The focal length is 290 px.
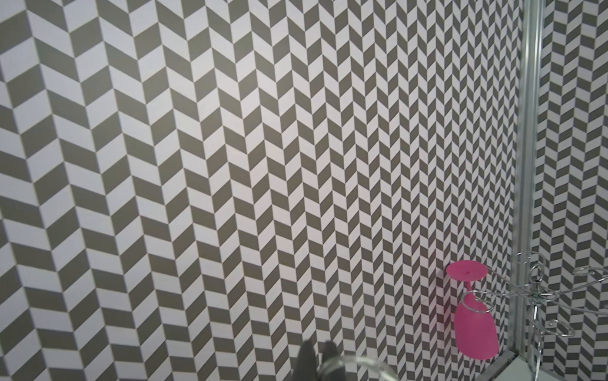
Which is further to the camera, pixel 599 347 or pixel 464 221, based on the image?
pixel 599 347

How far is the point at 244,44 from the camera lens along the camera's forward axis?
0.335 meters

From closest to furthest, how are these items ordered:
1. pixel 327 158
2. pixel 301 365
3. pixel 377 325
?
pixel 301 365 → pixel 327 158 → pixel 377 325

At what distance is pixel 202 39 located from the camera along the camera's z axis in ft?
1.024

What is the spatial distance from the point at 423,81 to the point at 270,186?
324mm

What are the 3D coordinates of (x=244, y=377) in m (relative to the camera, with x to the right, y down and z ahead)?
(-0.079, 0.229, 0.387)

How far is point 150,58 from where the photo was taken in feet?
0.949

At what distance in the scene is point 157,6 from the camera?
0.286 meters

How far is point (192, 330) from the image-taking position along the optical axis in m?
0.346

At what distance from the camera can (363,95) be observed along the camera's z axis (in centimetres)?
43.3

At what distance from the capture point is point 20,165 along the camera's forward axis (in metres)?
0.252

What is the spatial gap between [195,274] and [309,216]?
16.3cm

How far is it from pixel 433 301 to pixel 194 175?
0.508 meters

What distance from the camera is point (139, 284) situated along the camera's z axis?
0.312 meters

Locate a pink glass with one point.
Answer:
(474, 326)

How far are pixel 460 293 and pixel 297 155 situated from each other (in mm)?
482

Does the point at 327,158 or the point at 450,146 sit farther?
the point at 450,146

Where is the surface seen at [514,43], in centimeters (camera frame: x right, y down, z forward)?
(45.5, -29.9, 62.4)
